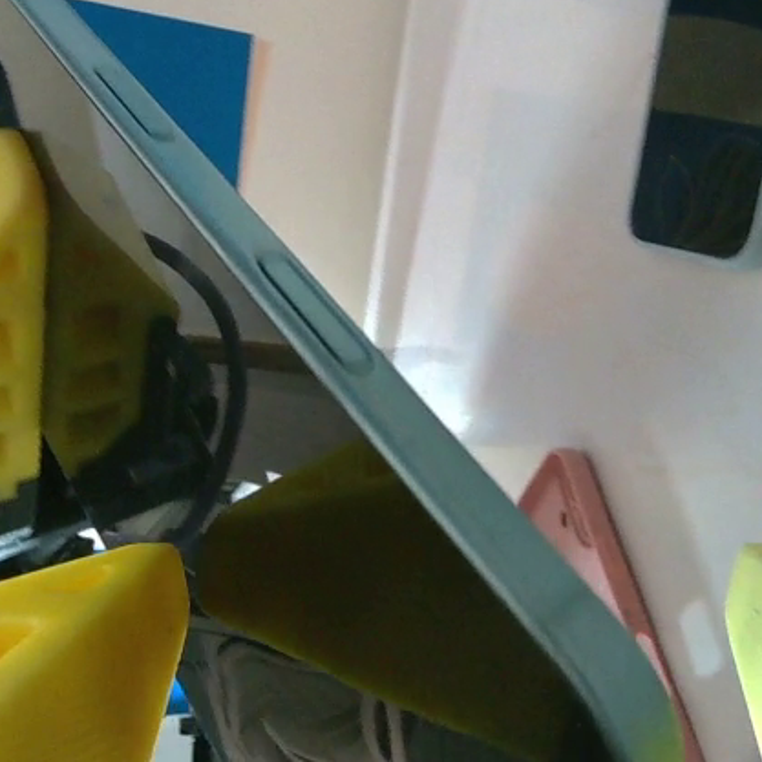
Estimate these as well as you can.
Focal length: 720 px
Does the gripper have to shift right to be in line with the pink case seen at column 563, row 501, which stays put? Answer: Yes.
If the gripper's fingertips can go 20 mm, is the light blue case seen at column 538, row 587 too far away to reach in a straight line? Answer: Yes.
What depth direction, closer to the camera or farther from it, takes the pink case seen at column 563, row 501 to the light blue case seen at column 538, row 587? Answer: closer
